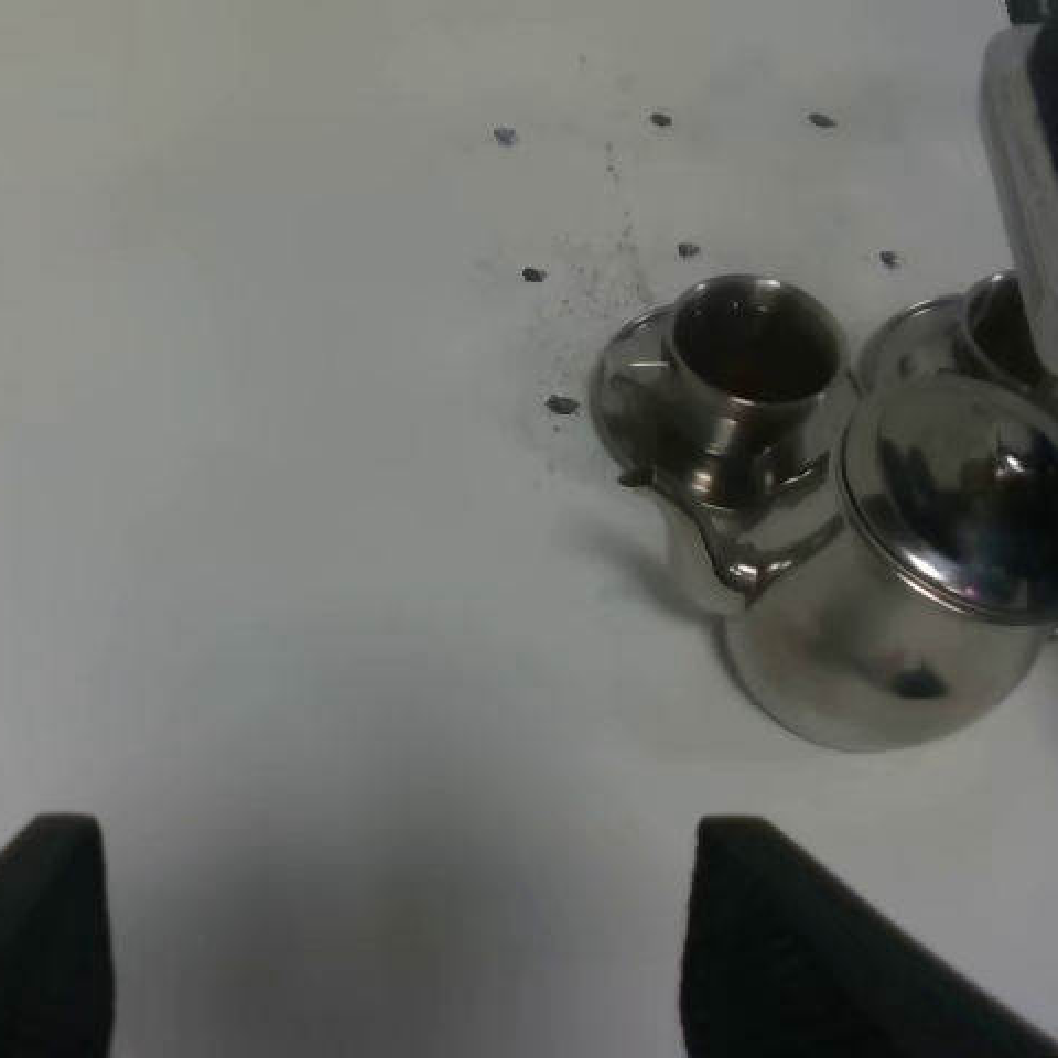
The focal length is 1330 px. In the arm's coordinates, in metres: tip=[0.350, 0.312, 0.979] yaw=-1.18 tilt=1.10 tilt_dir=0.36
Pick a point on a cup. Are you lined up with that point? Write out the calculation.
Cup: at (748, 355)
Going straight down, the gripper lands: below the image
Error right in the image ≈ 0.135 m
Error up in the image ≈ 0.275 m
Image right, in the arm's axes = (cos(yaw), sin(yaw)) = (cos(-1.18), sin(-1.18)) = (0.381, -0.925)
Image up, in the arm's axes = (-sin(yaw), cos(yaw)) = (0.925, 0.381)
Move = error right × image right + error up × image up = 0.135 × (0.381, -0.925) + 0.275 × (0.925, 0.381) = (0.306, -0.020) m
New position = tip + move = (0.350, 0.312) + (0.306, -0.020) = (0.656, 0.292) m
Distance to move = √(0.306² + (-0.020)²) = 0.307 m
Lined up (within 0.02 m)? 0.307 ≥ 0.02, so no
